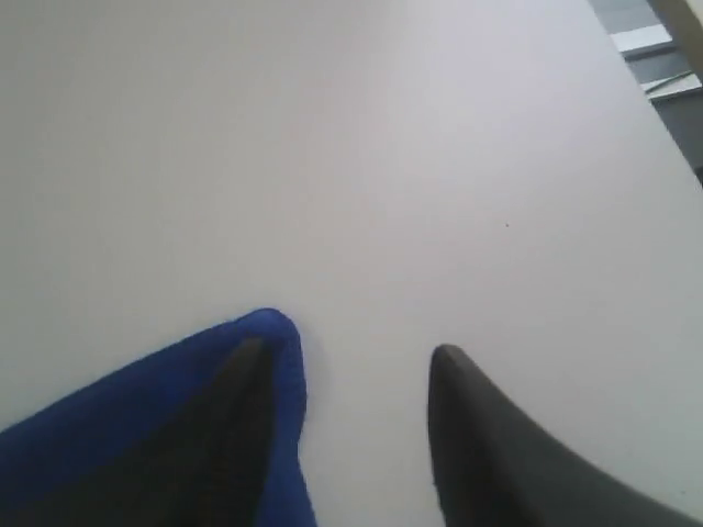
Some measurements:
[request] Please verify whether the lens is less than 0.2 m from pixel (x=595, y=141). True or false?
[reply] false
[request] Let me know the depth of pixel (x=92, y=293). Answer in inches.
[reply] 9.2 in
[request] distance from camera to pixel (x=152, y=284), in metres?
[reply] 0.239 m
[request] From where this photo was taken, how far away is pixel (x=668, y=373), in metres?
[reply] 0.248 m
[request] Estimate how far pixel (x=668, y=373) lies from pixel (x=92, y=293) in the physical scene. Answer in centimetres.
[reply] 25.8 cm
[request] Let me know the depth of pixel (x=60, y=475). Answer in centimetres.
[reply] 20.4 cm
